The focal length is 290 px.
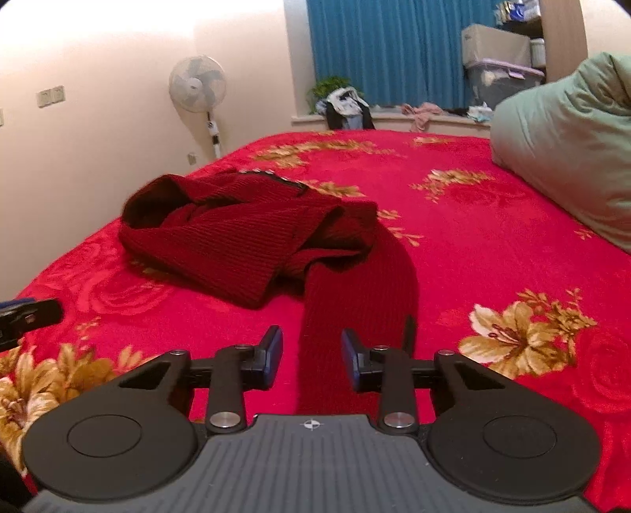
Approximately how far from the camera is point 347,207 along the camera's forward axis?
393mm

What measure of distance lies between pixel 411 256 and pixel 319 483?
413 millimetres

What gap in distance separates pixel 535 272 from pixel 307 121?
78.57 inches

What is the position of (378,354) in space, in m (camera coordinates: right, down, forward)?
(0.022, 0.029, 0.093)

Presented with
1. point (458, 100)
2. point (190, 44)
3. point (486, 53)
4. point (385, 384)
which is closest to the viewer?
point (385, 384)

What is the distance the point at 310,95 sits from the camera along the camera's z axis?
2163 millimetres

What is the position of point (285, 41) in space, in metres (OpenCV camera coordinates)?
(-0.194, -1.589, 1.654)

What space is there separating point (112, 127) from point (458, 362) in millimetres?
1957

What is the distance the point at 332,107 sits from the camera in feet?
6.096

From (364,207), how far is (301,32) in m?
2.361

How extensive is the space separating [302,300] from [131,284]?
0.272 m

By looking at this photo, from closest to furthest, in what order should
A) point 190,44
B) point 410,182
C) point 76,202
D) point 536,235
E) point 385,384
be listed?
point 385,384
point 536,235
point 410,182
point 76,202
point 190,44

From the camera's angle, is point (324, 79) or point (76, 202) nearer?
point (76, 202)

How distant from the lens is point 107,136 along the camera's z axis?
4.308ft

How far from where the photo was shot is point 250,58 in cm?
173.4

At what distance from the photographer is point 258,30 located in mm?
1603

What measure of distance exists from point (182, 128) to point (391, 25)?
6.429ft

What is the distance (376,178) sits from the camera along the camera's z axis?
742 mm

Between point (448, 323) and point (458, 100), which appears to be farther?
point (458, 100)

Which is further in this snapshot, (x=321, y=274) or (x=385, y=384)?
(x=321, y=274)

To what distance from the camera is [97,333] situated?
30.7 centimetres

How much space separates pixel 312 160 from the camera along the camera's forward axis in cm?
95.9

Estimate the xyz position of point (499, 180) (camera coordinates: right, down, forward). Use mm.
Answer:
(540, -243, 707)
